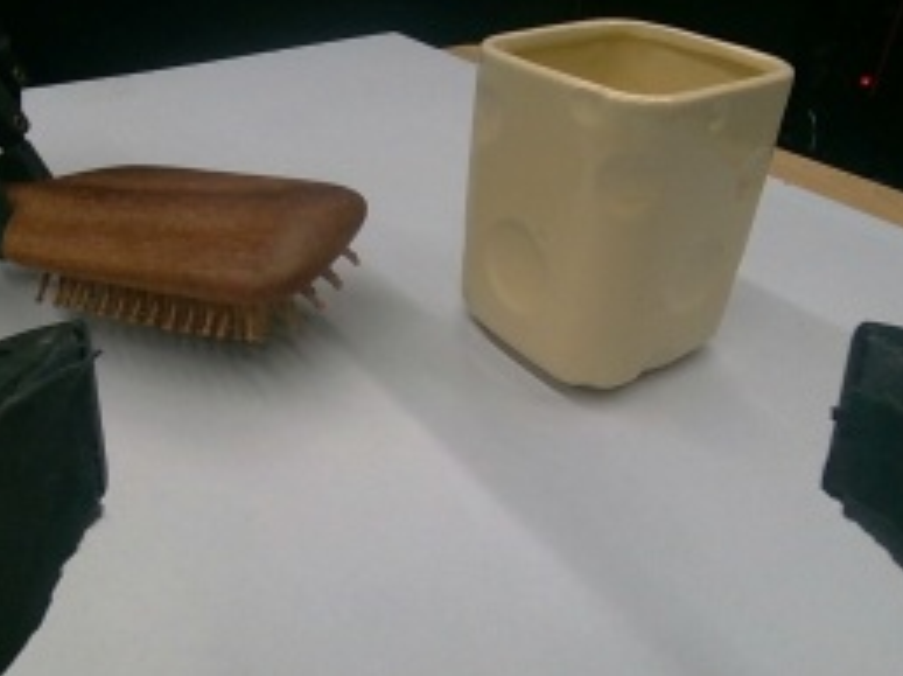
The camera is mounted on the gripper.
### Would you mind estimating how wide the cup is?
9.8 cm or so.

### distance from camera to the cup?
21.0 cm.

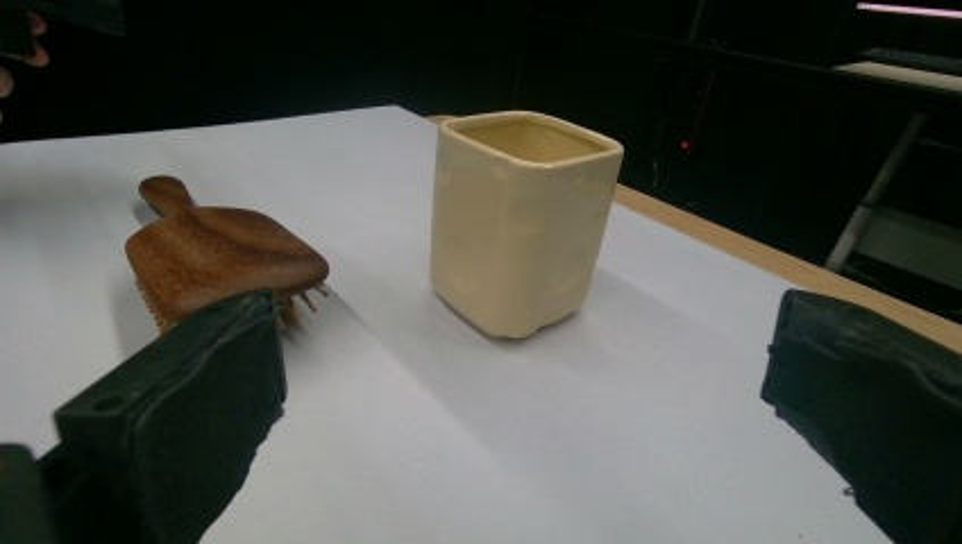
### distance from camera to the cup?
22.4 cm.

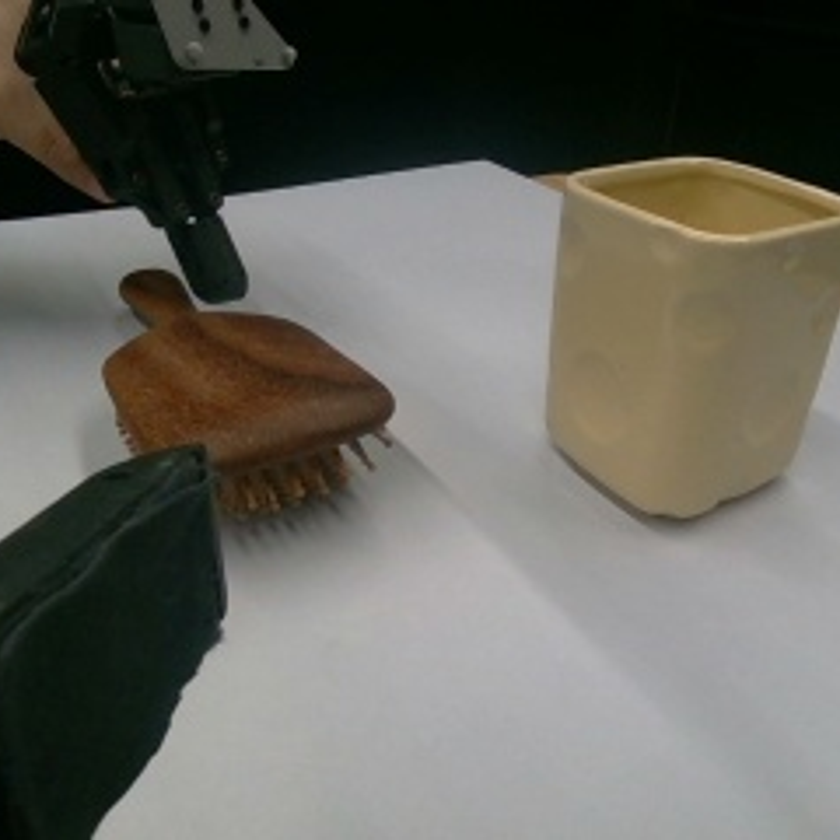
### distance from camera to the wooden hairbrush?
25.6 cm.

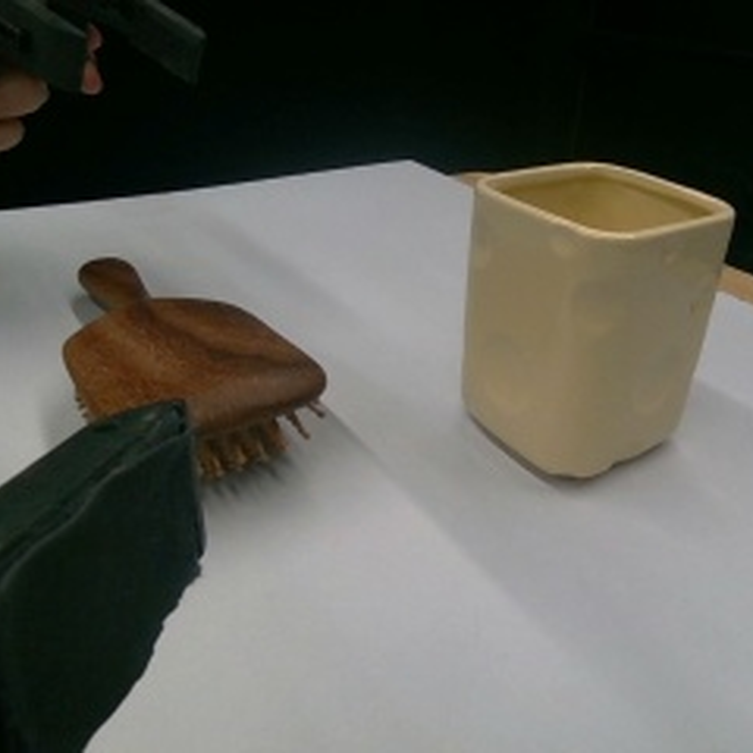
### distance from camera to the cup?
22.2 cm.

